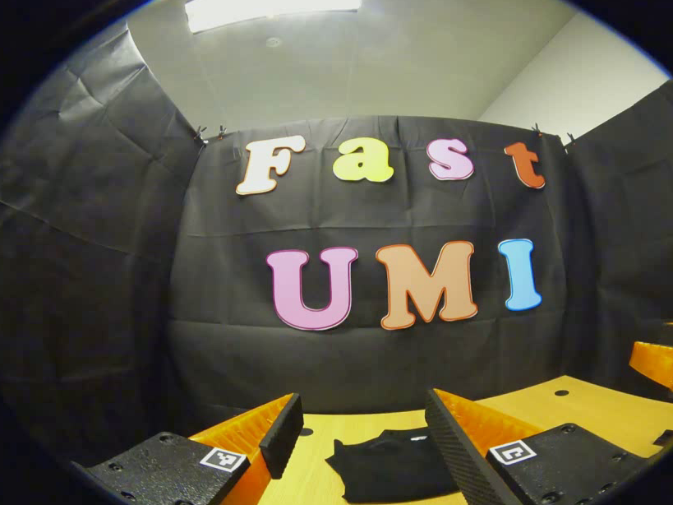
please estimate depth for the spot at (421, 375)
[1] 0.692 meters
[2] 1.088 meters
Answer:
[1]
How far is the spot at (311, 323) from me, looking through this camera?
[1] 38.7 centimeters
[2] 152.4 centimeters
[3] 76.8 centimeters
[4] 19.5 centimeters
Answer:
[3]
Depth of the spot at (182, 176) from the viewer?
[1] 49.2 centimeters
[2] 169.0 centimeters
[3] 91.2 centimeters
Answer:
[3]
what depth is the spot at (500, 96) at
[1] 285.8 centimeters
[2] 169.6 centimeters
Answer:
[2]
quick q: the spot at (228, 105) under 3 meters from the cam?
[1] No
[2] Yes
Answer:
[2]
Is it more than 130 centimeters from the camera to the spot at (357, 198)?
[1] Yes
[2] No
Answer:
[2]
